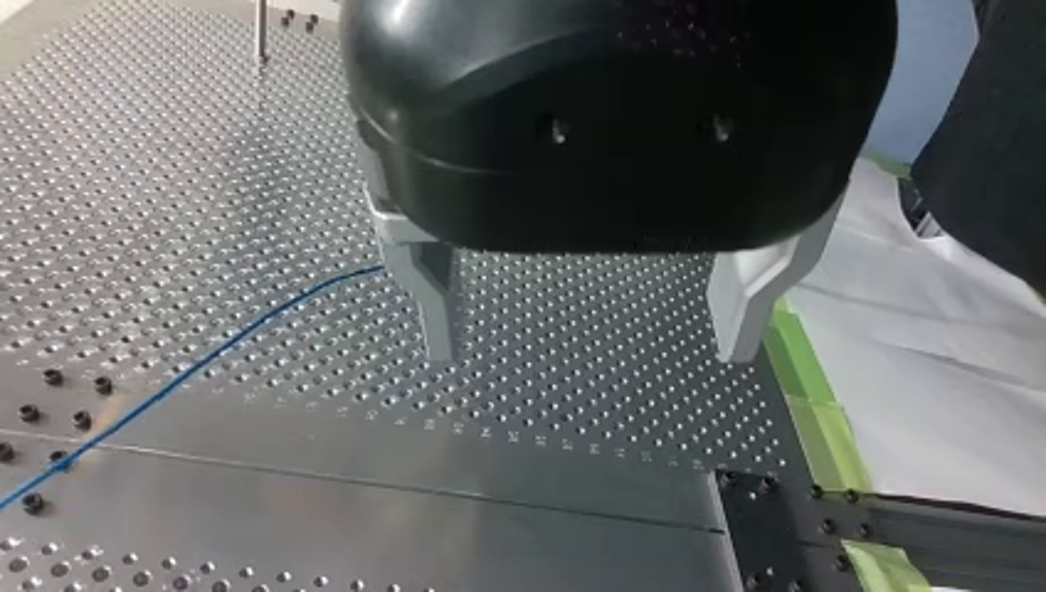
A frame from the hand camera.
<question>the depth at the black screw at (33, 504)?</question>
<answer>about 41.0 cm</answer>
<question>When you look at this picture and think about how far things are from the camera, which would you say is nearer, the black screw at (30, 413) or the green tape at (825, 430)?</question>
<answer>the black screw</answer>
